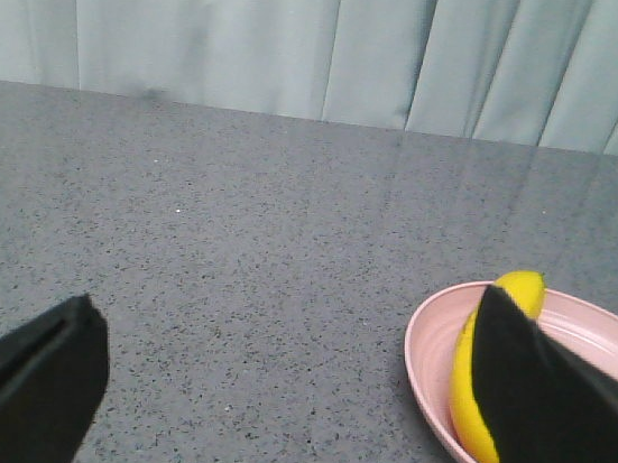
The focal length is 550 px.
### which is deeper point (x=204, y=413) or point (x=316, y=238)
1. point (x=204, y=413)
2. point (x=316, y=238)
2.

### which is deeper point (x=199, y=434) or point (x=478, y=3)
1. point (x=478, y=3)
2. point (x=199, y=434)
1.

### which is deeper point (x=196, y=190) or point (x=407, y=410)
1. point (x=196, y=190)
2. point (x=407, y=410)
1.

### i need the depth for point (x=190, y=81)
1. 1495 millimetres
2. 723 millimetres
2.

### Straight-line distance, point (x=407, y=410) to point (x=204, y=413)?
1. 222 millimetres
2. 407 millimetres
3. 121 millimetres
3.

### From point (x=316, y=238), how far is point (x=199, y=434)?
1. 116 millimetres
2. 229 millimetres
2.

### In three-dimensional space, how far apart are point (x=478, y=3) and point (x=196, y=190)?
1. 205 millimetres
2. 1743 millimetres
3. 854 millimetres
4. 419 millimetres
4.

